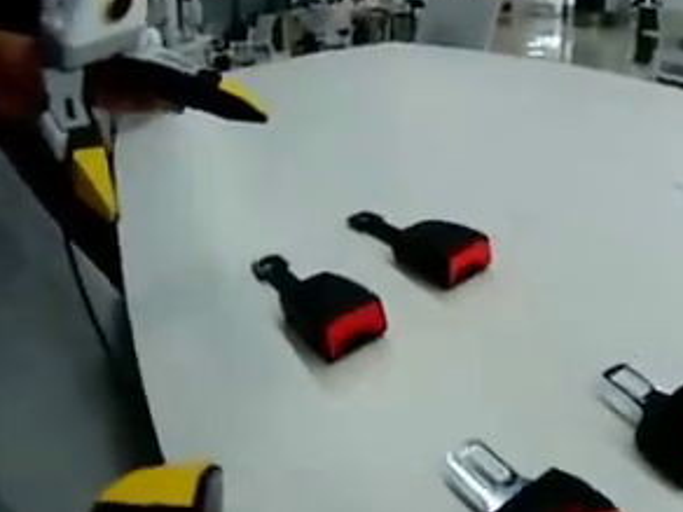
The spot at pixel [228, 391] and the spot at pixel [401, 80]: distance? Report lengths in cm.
My estimate is 98.3 centimeters.
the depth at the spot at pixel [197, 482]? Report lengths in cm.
Depth: 10.0 centimeters.
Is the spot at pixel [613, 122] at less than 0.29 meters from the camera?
no
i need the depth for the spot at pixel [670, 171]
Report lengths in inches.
I'd say 20.4 inches.
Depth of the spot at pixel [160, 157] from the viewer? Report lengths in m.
I'd say 0.789 meters.
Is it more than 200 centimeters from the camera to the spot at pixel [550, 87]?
no
